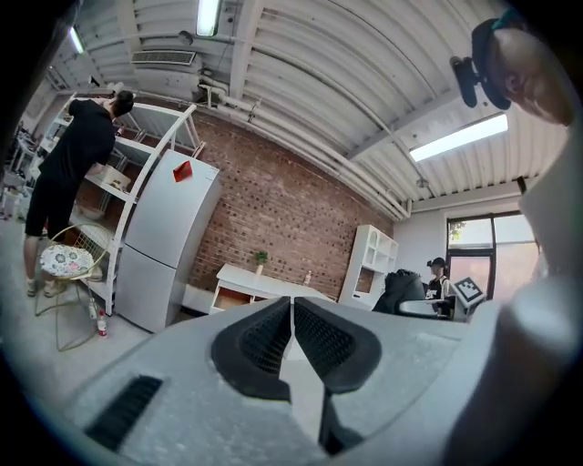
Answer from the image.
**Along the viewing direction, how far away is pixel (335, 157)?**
Roughly 1.72 meters from the viewpoint.

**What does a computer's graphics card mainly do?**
It produces the images that are shown on the screen.

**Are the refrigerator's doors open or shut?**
The refrigerator's doors are shut.

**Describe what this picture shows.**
A wide fisheye view past a black gripper shows a room with a brick wall, white shelves, a refrigerator and a few people.

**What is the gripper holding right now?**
Nothing

